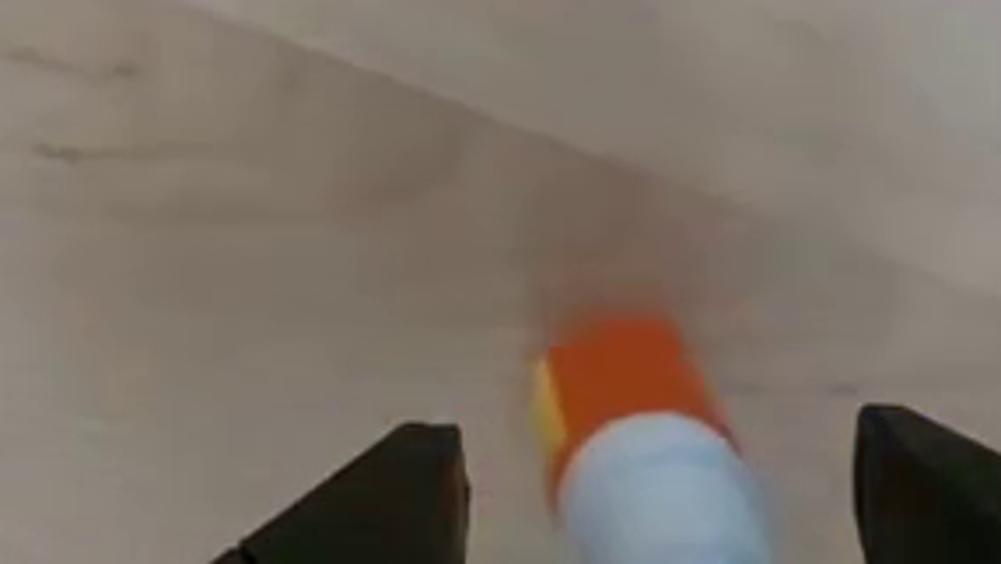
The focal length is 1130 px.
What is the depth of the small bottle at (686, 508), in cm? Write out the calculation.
Actual size ≈ 1.6 cm
Edge pixels: (572, 549), (754, 485)
Apparent size = √((754 − 572)² + (549 − 485)²) = 193 px
Depth = focal length × actual size / apparent size = 1130 × 1.6 / 193 = 9.4 cm
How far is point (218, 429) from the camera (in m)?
0.117
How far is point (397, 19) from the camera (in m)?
0.108
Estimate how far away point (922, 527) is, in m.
0.090
